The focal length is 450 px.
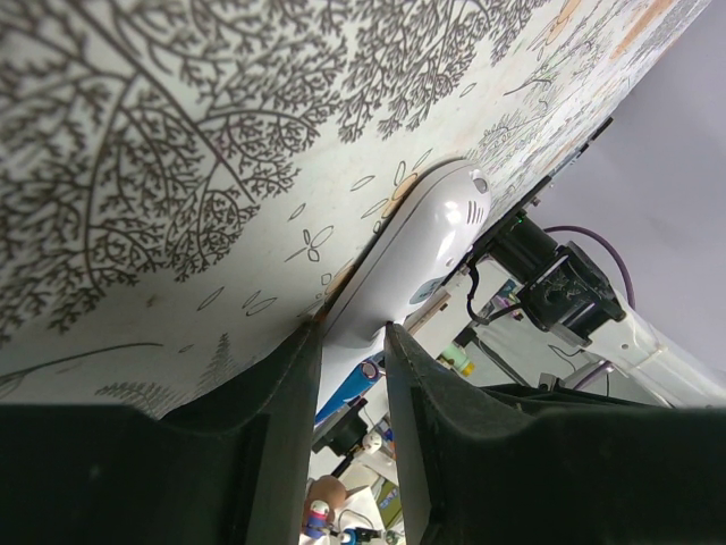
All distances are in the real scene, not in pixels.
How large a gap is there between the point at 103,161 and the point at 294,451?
0.210 ft

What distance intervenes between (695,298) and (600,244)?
0.157 metres

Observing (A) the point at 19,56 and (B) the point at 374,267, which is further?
(B) the point at 374,267

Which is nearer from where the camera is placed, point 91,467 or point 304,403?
point 91,467

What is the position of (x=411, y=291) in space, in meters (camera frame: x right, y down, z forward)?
(0.017, 0.004, 0.137)

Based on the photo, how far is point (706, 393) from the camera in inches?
18.70

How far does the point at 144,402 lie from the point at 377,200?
0.221 ft

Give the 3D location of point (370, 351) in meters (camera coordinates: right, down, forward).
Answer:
(0.006, 0.027, 0.159)

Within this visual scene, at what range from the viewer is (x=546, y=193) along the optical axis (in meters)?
0.767

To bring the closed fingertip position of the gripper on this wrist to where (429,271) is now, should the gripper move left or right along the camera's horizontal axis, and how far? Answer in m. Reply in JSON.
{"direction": "right", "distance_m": 0.024}

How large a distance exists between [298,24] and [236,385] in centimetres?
6.8

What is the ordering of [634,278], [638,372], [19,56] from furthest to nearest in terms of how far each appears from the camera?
[634,278]
[638,372]
[19,56]

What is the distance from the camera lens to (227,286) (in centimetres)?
7.9

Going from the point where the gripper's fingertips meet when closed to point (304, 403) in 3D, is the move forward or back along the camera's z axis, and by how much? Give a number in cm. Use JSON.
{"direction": "back", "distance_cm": 4.9}

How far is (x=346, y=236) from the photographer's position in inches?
4.35

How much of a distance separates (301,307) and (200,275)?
0.194ft

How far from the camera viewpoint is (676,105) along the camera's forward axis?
0.574m

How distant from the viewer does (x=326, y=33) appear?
0.162ft

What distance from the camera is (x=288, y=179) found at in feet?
0.222

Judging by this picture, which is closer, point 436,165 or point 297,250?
point 297,250

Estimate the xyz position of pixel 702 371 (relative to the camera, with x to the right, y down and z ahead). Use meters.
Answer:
(0.381, 0.104, 0.481)

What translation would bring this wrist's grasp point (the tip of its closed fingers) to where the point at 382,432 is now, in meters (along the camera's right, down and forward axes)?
(0.078, 0.394, 1.031)

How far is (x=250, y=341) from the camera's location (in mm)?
113

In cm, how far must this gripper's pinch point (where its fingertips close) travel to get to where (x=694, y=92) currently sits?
64.3

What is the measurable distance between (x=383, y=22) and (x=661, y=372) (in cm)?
55.2

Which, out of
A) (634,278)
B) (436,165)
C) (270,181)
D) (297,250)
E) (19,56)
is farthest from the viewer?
(634,278)

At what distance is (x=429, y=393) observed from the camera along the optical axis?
0.085m
